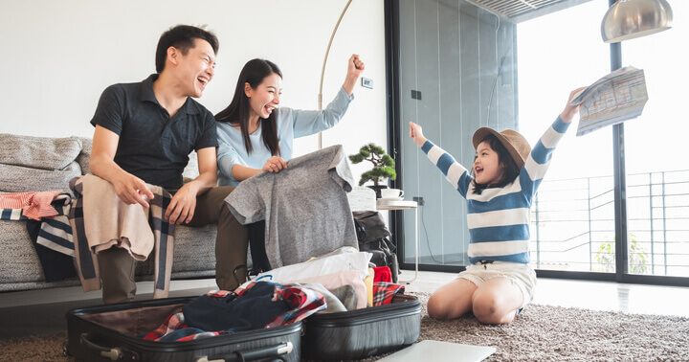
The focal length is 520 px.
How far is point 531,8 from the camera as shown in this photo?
3.40m

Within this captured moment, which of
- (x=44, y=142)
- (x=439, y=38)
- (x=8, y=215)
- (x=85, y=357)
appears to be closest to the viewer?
(x=85, y=357)

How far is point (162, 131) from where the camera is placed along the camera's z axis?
1858 mm

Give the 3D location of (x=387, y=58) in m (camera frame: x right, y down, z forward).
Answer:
(0.36, -1.04, 4.46)

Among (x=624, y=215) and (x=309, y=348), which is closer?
(x=309, y=348)

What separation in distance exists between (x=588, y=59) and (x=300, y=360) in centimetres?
278

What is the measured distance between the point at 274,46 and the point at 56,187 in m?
1.87

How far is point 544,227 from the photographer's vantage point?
3.37m

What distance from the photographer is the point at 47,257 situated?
166 cm

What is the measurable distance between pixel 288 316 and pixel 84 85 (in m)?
2.16

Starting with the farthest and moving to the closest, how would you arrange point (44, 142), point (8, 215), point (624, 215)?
point (624, 215)
point (44, 142)
point (8, 215)

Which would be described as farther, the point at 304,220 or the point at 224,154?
the point at 224,154

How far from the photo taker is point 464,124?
3.73 meters

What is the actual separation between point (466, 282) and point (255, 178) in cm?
84

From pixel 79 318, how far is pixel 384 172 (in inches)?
81.3

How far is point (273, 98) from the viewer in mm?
2145

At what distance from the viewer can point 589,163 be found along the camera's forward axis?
3.17 meters

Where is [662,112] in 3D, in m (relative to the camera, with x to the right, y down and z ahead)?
(1.78, -0.38, 2.92)

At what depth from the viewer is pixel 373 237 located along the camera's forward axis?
92.4 inches

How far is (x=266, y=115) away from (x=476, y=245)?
0.99 m

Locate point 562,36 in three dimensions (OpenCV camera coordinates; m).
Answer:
(1.37, -0.91, 3.29)

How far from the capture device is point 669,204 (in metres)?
2.89
